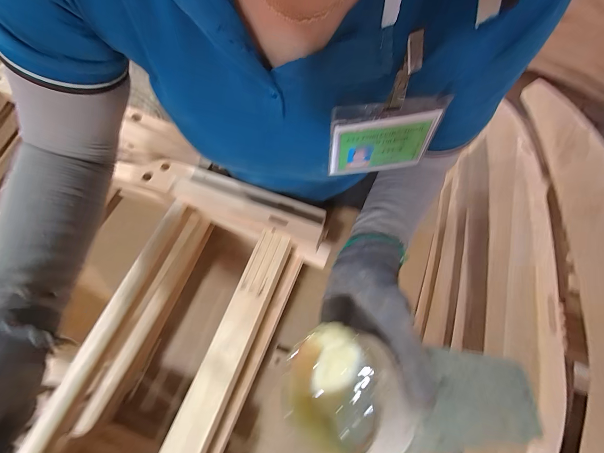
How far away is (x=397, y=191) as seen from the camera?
1.007 feet

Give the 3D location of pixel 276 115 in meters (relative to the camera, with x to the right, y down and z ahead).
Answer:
(-0.024, -0.100, 0.240)

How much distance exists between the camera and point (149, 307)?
1.351ft

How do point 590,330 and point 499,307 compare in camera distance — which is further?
point 499,307

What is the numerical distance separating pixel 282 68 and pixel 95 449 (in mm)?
537

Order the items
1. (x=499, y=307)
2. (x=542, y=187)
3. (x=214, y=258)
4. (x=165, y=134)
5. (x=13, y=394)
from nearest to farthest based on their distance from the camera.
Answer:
(x=13, y=394), (x=499, y=307), (x=542, y=187), (x=165, y=134), (x=214, y=258)

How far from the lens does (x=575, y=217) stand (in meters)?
0.282

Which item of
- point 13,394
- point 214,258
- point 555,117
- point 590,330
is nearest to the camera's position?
point 13,394

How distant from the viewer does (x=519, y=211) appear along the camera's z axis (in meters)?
0.304

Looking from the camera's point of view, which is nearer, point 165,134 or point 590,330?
point 590,330

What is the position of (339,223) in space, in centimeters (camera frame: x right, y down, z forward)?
(8.5, -0.7, 61.4)

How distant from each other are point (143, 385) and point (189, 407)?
269mm

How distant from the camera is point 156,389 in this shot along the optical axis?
497mm

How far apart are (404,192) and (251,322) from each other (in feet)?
0.808

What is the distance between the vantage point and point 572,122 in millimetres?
354

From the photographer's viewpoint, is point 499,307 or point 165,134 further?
point 165,134

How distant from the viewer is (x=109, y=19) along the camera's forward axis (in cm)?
18.3

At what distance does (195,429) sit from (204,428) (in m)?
0.010

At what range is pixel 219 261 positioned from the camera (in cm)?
56.6

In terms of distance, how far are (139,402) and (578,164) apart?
759 mm

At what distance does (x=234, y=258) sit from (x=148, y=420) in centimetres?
31.9

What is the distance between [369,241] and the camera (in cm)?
25.0

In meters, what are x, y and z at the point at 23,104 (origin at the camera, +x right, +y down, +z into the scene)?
(-0.253, -0.111, 0.241)
